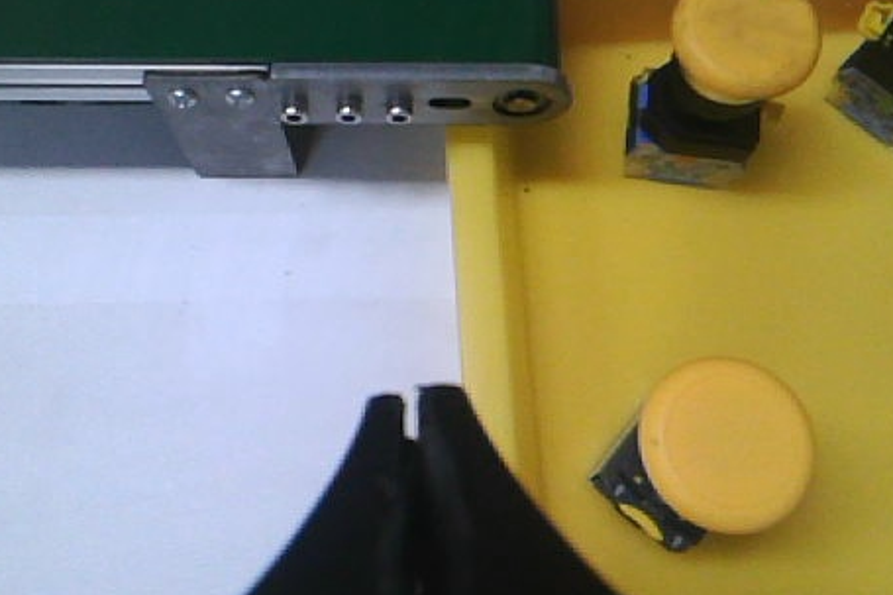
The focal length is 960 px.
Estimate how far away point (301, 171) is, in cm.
32.2
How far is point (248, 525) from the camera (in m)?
0.28
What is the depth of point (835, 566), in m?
0.28
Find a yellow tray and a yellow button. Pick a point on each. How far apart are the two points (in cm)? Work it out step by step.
Yellow tray: pixel (874, 273), depth ~ 30.5 cm
Yellow button: pixel (725, 431), depth ~ 21.4 cm
Offset across the image ~ 8.1 cm
Depth offset = 30.5 - 21.4 = 9.1 cm
Total distance = sqrt(offset across the image**2 + depth offset**2) = sqrt(8.1**2 + 9.1**2) = 12.2 cm
